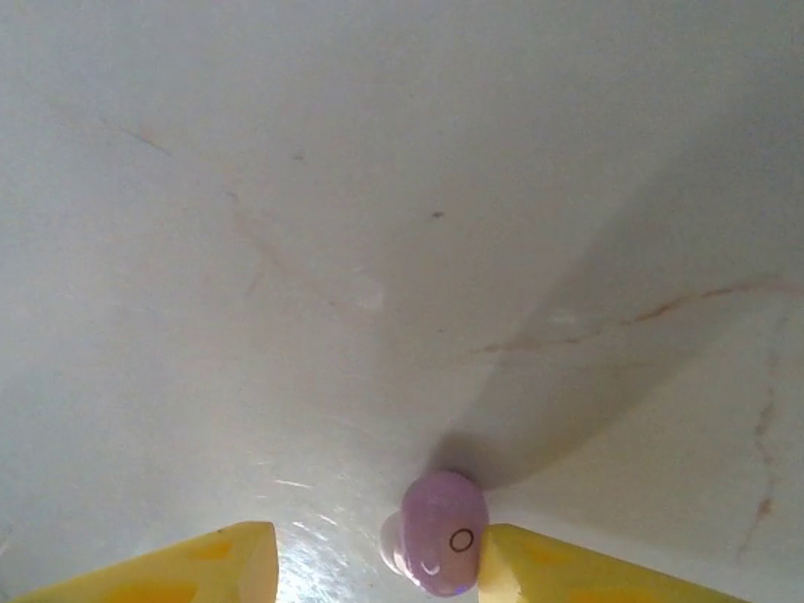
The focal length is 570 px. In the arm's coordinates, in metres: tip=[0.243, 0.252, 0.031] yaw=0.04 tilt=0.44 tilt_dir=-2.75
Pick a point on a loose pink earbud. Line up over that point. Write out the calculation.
Loose pink earbud: pixel (444, 534)
Going straight down, the gripper lands at: (396, 515)
Gap right in the picture: about 0.009 m
Gap up in the picture: about 0.001 m
Picture right, in the arm's axes = (cos(yaw), sin(yaw)) = (cos(0.04), sin(0.04)) = (0.999, 0.040)
Picture up, in the arm's axes = (-sin(yaw), cos(yaw)) = (-0.040, 0.999)
Move = gap right * picture right + gap up * picture up = 0.009 * (0.999, 0.040) + 0.001 * (-0.040, 0.999) = (0.009, 0.001) m
Target = tip + move = (0.243, 0.252) + (0.009, 0.001) = (0.252, 0.253) m
Length of the move = sqrt(0.009^2 + 0.001^2) = 0.009 m
Lined up before the move (within 0.02 m)? 0.009 < 0.02, so yes
